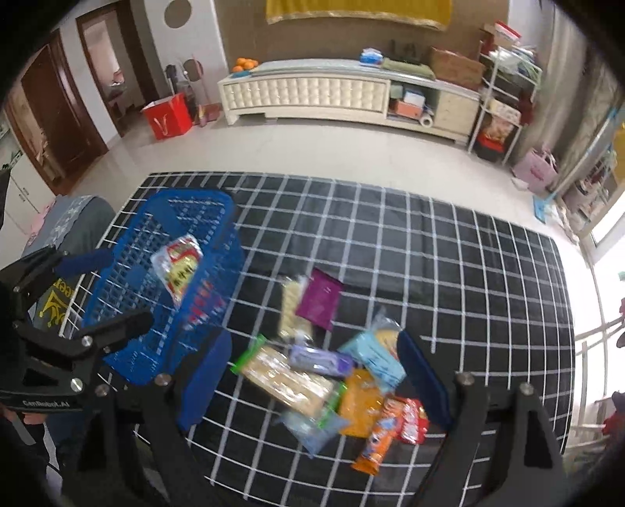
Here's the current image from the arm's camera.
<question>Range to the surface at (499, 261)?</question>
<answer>0.359 m</answer>
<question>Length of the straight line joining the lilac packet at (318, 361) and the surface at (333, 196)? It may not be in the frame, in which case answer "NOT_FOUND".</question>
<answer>0.311 m</answer>
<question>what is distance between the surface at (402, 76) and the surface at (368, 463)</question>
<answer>1.626 m</answer>
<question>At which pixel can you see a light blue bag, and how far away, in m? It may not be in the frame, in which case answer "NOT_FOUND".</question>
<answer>(375, 357), 0.265 m</answer>
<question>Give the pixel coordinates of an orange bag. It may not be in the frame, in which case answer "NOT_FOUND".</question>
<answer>(361, 404)</answer>
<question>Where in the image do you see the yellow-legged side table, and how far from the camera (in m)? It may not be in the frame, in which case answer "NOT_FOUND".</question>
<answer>NOT_FOUND</answer>
